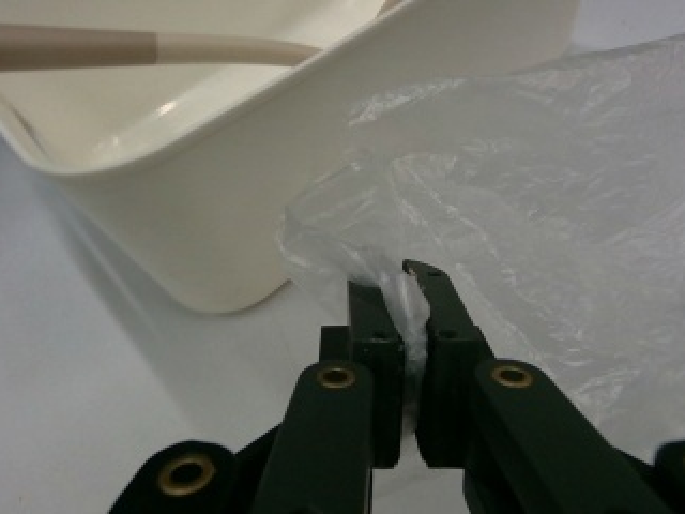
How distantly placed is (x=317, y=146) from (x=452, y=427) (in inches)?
4.18

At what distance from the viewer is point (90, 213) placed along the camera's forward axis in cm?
14.3

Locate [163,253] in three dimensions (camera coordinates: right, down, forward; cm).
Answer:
(-6.0, -0.1, 15.7)

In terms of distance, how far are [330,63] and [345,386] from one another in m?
0.105

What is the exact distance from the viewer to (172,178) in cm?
13.1

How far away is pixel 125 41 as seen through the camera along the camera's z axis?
0.195 meters

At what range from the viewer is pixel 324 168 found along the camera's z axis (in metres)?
0.167

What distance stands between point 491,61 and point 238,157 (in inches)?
4.74

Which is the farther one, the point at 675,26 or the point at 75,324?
the point at 675,26

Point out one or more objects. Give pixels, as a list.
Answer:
- bag [591,204]

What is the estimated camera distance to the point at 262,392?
0.581 ft

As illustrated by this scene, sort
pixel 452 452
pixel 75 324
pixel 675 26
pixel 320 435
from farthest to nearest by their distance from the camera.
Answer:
pixel 675 26 > pixel 75 324 > pixel 452 452 > pixel 320 435

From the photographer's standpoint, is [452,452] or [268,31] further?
[268,31]

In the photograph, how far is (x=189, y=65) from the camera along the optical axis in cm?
31.0

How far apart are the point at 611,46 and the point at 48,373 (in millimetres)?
330

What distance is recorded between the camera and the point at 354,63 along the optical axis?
5.69 inches

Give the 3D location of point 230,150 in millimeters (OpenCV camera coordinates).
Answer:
(-33, -31, 136)

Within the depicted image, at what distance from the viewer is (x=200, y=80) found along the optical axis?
31.7 centimetres
